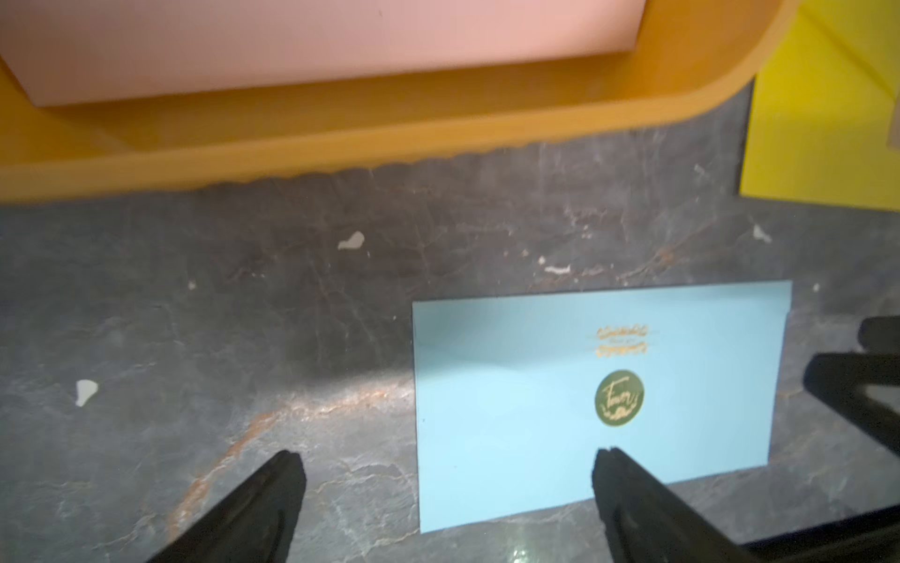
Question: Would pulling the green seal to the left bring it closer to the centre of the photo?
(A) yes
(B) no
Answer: (A) yes

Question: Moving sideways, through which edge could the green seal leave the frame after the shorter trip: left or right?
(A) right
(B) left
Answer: (A) right

